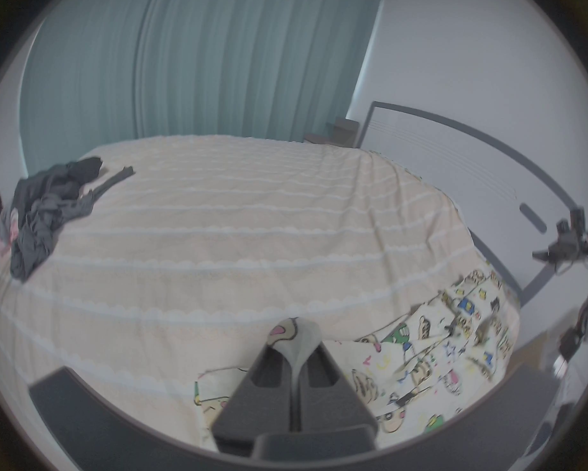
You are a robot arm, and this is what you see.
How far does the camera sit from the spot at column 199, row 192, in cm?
35.8 centimeters
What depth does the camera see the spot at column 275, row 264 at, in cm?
24.5 centimeters
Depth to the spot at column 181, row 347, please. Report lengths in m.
0.132 meters
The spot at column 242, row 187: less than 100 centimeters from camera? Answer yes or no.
Yes
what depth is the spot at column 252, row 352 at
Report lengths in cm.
14.7 centimeters
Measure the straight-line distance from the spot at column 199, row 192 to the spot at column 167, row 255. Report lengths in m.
0.199 meters
